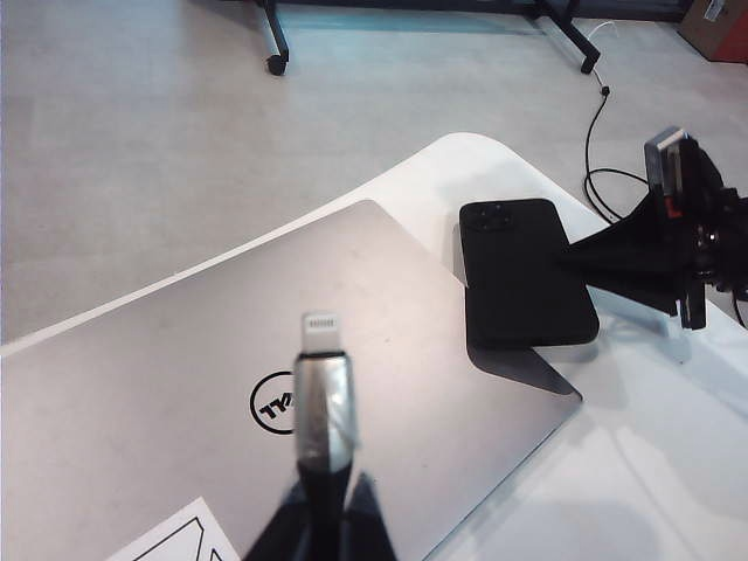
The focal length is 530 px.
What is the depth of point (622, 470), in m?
0.348
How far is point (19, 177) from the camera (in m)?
1.323
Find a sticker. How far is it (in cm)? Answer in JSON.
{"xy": [271, 400], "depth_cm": 31.3}
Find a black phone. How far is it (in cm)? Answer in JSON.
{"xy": [526, 300], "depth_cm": 38.1}
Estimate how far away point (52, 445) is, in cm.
27.5
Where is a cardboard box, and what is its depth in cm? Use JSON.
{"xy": [715, 23], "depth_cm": 244.7}
